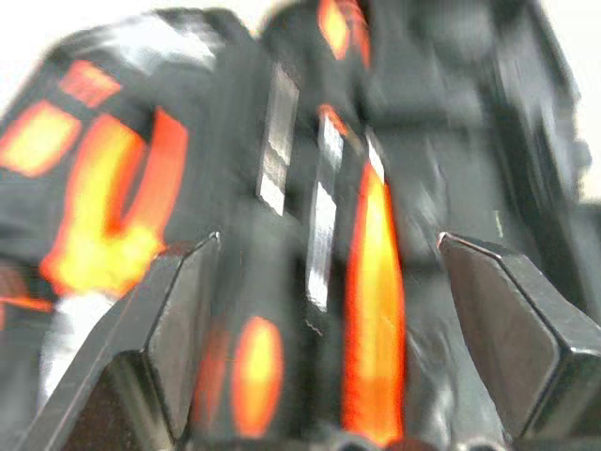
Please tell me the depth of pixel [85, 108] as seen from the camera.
The camera is 19.6 cm from pixel [85, 108].

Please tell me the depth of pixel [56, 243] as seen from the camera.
The camera is 16.0 cm from pixel [56, 243].

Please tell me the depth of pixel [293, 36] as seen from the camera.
The camera is 20.0 cm from pixel [293, 36].

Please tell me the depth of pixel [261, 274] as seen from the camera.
The camera is 12.7 cm from pixel [261, 274].

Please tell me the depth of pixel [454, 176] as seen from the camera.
The camera is 15.0 cm from pixel [454, 176].

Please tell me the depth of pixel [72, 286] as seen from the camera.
The camera is 15.0 cm from pixel [72, 286].

